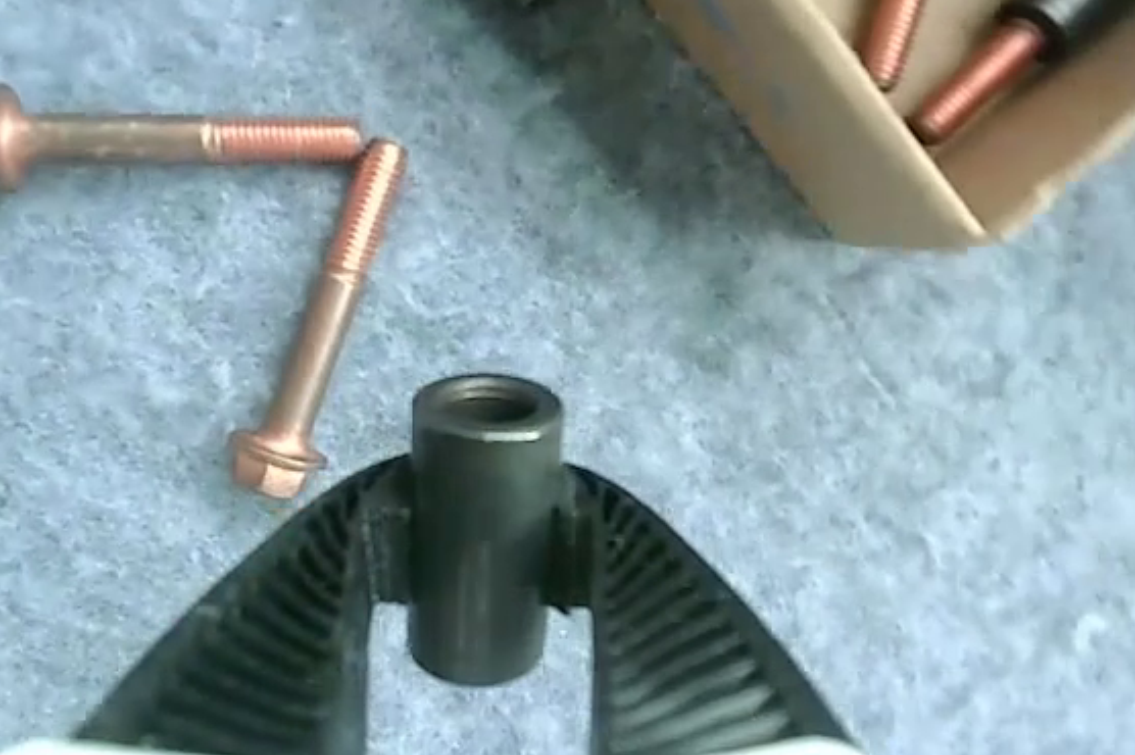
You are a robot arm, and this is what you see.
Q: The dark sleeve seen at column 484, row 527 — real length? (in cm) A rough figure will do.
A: Estimated 4 cm.
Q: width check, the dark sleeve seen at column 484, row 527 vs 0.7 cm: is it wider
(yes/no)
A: yes
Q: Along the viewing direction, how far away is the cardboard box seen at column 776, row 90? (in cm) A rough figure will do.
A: Around 17 cm.
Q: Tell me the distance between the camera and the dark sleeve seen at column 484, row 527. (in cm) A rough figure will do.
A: About 10 cm from the camera.
